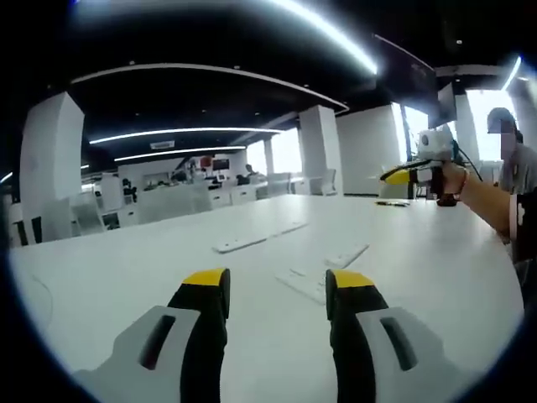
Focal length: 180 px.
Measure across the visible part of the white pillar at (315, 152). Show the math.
True size ≈ 113.1 cm
Endpoints: (301, 154), (339, 149)
Apparent size = √((339 − 301)² + (154 − 149)²) = 38 px
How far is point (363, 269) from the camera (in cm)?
25.9
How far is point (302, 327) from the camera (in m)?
0.164
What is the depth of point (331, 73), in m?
3.046
